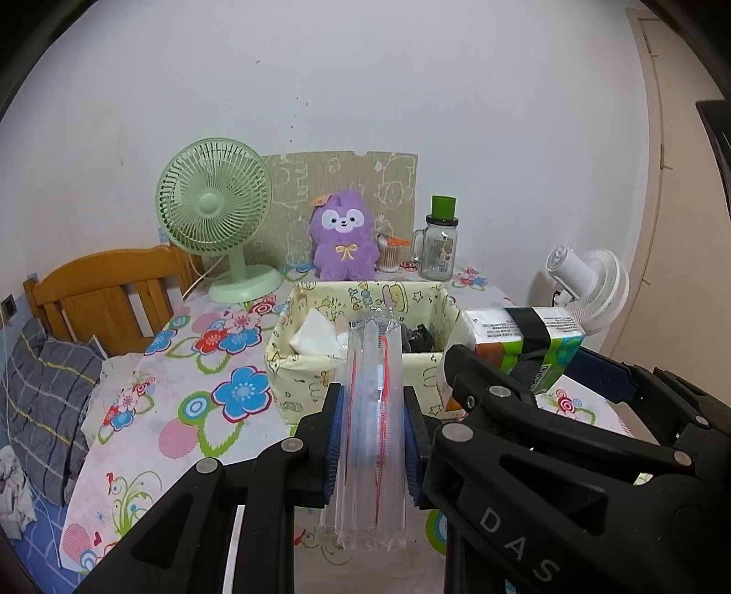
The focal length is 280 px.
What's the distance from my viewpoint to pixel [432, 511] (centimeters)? 19.9cm
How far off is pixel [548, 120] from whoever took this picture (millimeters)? 551mm
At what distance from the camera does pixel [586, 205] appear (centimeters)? 70.8cm
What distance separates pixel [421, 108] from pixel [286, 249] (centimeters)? 49.3cm
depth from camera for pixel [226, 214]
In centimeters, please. 40.0cm
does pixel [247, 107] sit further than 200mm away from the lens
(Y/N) Y
